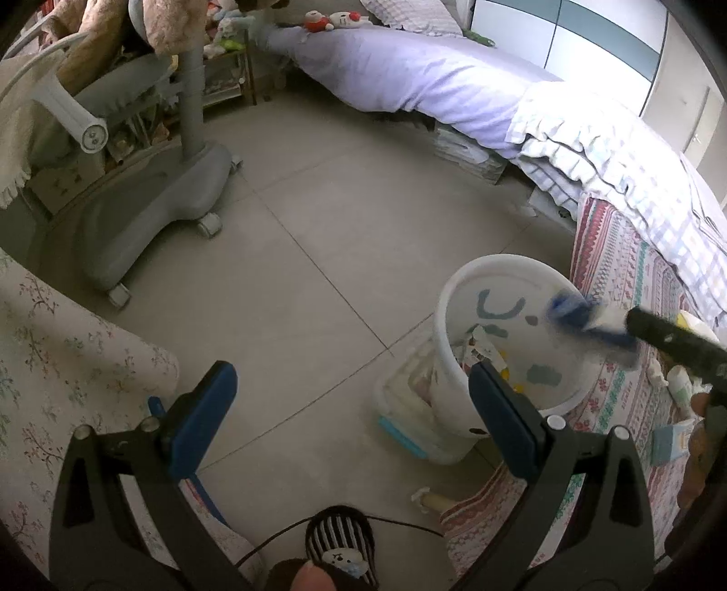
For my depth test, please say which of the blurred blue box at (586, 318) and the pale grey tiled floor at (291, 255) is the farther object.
pale grey tiled floor

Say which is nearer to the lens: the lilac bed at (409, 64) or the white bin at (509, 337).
white bin

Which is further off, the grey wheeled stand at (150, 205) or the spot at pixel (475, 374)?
grey wheeled stand at (150, 205)

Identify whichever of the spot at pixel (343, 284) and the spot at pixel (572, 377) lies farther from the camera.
spot at pixel (343, 284)

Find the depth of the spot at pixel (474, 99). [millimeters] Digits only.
524

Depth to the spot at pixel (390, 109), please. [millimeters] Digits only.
760

